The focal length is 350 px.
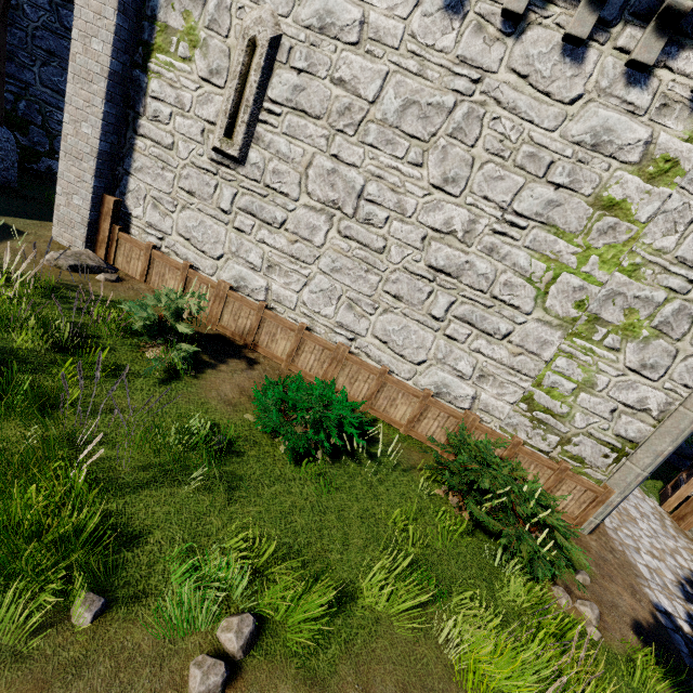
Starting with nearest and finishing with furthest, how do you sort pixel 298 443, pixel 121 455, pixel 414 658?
pixel 414 658, pixel 121 455, pixel 298 443

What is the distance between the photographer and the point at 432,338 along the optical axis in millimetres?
7043

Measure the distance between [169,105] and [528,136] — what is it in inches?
273

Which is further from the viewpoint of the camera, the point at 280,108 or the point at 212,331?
the point at 212,331

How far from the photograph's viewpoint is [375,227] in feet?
22.1

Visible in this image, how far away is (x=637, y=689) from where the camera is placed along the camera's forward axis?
4.50 metres

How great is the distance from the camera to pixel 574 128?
5531 millimetres

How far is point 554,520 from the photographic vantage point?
514 cm

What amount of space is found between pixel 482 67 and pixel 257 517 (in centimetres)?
756

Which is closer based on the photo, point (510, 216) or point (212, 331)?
point (510, 216)

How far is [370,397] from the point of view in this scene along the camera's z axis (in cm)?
750

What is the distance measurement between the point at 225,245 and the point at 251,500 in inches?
215

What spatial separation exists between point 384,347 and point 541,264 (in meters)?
3.27

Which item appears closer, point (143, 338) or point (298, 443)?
point (298, 443)

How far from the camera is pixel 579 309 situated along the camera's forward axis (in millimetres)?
6223

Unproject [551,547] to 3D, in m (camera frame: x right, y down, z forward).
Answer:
(3.08, 3.01, 5.20)

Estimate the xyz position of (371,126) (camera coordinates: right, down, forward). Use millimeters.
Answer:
(460, -3980, 6258)

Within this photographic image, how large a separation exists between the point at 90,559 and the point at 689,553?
39.5 feet

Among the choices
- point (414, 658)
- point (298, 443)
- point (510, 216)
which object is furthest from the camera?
point (510, 216)

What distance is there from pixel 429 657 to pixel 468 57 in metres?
8.35

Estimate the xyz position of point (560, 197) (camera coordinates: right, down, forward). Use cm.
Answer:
(360, -251, 584)

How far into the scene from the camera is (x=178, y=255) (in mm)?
8016

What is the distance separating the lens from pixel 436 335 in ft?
23.0
